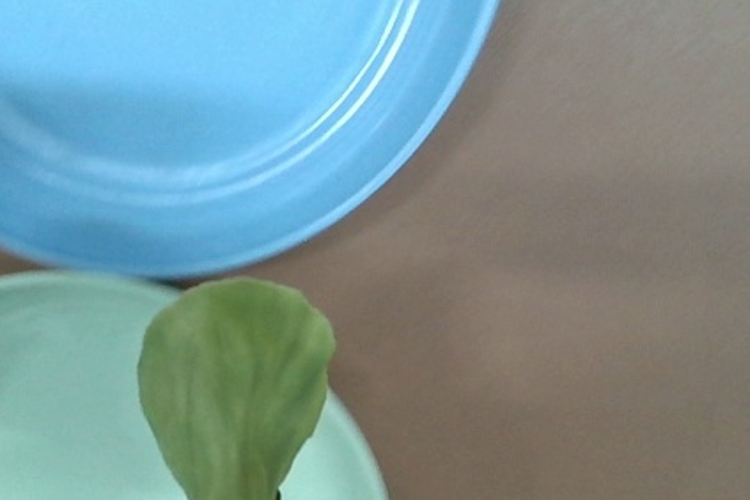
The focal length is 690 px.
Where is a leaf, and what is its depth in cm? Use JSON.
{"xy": [233, 373], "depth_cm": 14.1}
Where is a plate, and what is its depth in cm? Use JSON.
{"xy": [146, 59], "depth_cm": 20.1}
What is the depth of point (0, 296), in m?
0.212
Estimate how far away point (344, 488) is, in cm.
23.1
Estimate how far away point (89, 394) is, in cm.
24.2
